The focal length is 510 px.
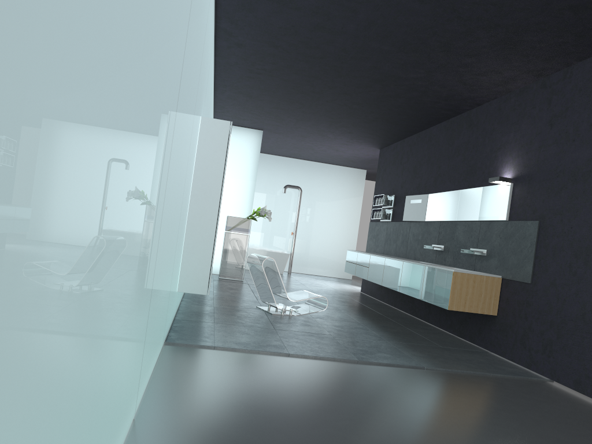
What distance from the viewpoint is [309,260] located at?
676 inches

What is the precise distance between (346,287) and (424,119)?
5.85 m

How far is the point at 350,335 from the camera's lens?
7057 millimetres

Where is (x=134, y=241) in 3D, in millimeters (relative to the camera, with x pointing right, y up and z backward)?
(-697, -35, -2219)

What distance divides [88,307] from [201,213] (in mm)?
5017

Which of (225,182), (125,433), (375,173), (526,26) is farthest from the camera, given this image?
(375,173)

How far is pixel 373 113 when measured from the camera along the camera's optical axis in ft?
32.3

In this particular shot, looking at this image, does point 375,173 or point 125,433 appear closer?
point 125,433

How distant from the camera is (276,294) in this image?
329 inches

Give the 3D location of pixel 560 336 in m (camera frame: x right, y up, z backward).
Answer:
(3.02, -1.18, -5.86)

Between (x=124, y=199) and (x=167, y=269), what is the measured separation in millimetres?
2630

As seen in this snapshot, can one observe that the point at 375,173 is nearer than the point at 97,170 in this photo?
No

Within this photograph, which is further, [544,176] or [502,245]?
[502,245]

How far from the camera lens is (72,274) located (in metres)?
1.25

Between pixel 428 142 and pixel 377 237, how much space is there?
10.1ft

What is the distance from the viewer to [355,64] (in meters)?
7.31

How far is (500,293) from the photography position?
7.16 m

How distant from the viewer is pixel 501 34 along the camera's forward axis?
5.71 meters

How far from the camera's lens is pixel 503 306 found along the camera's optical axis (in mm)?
7048

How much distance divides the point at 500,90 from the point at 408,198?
3.52 meters

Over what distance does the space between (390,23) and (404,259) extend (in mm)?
4901

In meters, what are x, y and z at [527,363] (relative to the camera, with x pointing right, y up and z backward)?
(2.88, -1.62, -6.37)

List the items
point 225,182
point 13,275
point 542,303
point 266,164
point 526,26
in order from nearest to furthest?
1. point 13,275
2. point 526,26
3. point 542,303
4. point 225,182
5. point 266,164
